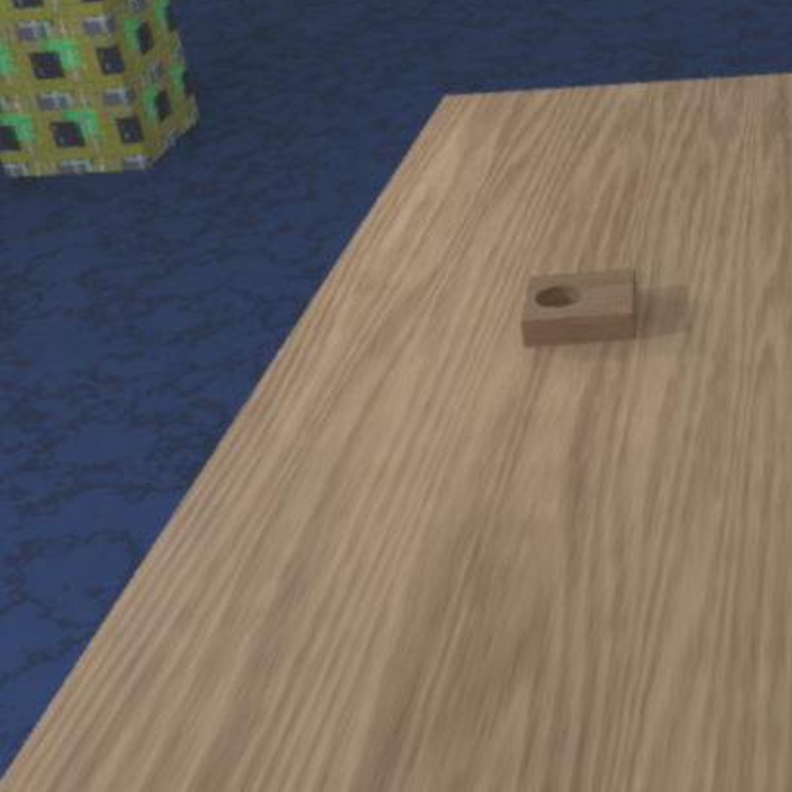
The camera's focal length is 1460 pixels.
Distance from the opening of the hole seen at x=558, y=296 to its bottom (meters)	0.014 meters
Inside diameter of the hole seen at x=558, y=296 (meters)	0.035 meters
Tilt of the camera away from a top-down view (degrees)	60°
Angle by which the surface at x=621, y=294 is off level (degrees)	0°
